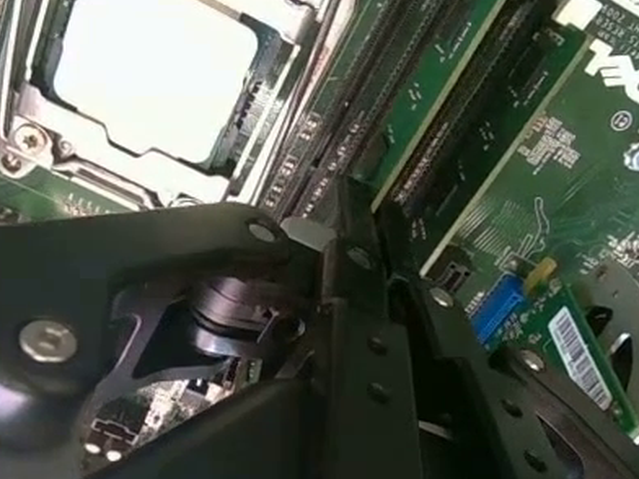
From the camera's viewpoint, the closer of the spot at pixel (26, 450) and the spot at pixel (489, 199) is the spot at pixel (26, 450).
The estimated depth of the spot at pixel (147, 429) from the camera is 225 mm.
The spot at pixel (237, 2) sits 150 mm from the camera.
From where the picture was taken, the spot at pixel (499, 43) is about 155 mm away.
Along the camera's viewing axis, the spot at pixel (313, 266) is 128 mm out.
